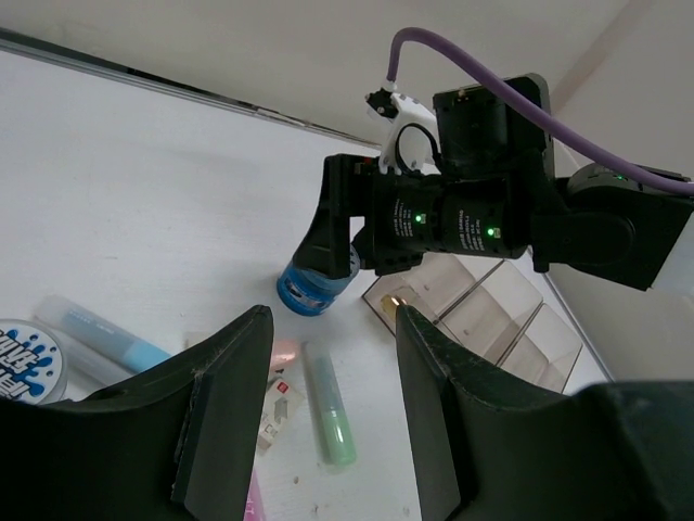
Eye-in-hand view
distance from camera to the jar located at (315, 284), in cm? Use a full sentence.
Measured from the camera, the jar located at (315, 284) is 41.5 cm away.
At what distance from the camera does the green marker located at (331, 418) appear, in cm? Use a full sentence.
The z-distance from the camera to the green marker located at (331, 418) is 38.9 cm.
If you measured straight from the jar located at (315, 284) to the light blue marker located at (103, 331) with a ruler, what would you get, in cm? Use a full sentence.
Taking depth into account, the jar located at (315, 284) and the light blue marker located at (103, 331) are 18.3 cm apart.
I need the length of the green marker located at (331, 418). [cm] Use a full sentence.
The actual length of the green marker located at (331, 418) is close to 11.5 cm.
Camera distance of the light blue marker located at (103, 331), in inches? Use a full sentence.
The camera is separated from the light blue marker located at (103, 331) by 12.9 in.
